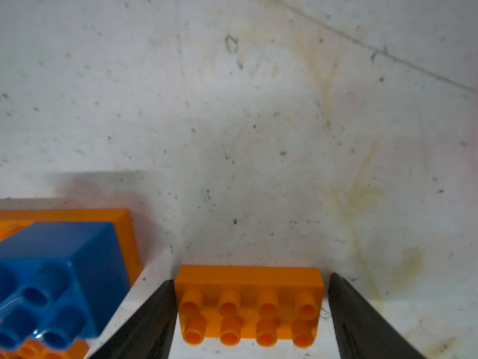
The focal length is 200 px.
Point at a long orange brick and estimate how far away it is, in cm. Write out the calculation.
Location: (249, 307)
Edges: (177, 305), (321, 308)
Apparent size = √((321 − 177)² + (308 − 305)²) = 144 px
True size ≈ 6.0 cm
Distance from the camera = focal length × true size ÷ apparent size = 200 × 6.0 ÷ 144 = 8.3 cm
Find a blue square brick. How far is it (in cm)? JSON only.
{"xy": [60, 264], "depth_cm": 5.9}
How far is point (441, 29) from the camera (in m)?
0.064
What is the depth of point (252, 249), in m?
0.091
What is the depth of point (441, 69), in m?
0.067
